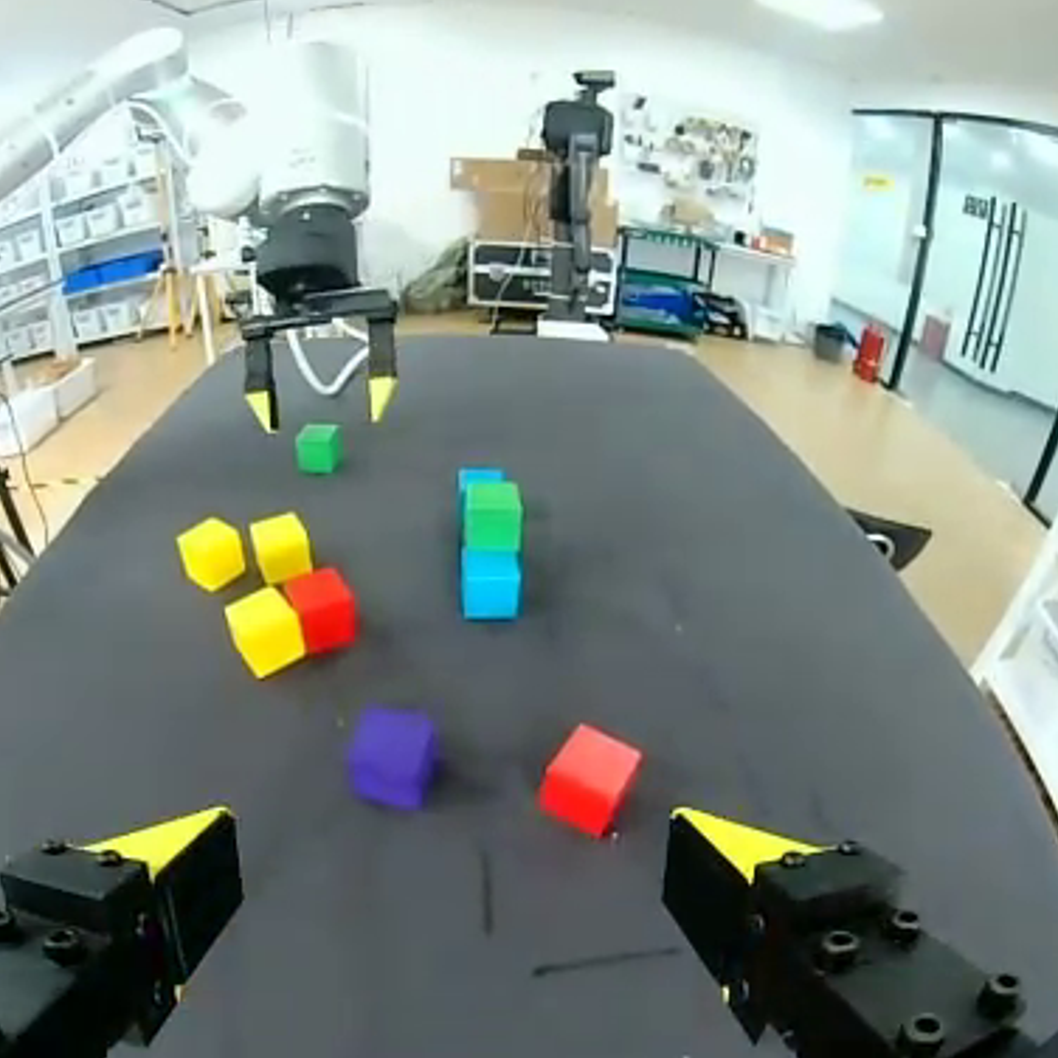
The red cube near [589, 778] needs to end up where the yellow cube near [265, 628] is; how far left/right, up/down and forward/back should it go by the camera's axes? Give it in meters.
Answer:
left: 0.15 m, up: 0.06 m, forward: 0.06 m
quick one: in the image, would the green cube near [491, 502] go down or up to get to the red cube near [589, 778]?
Answer:
down
Taking the small purple cube near [395, 741] as reference, does the red cube near [589, 778] lie to the right or left of it in the picture?
Answer:
right
Is the yellow cube near [265, 628] sitting left or right of the green cube near [491, 502] in the photo?
Answer:
left
Relative to the green cube near [491, 502], is the small purple cube near [395, 741] up or down in the image?
Answer:
down
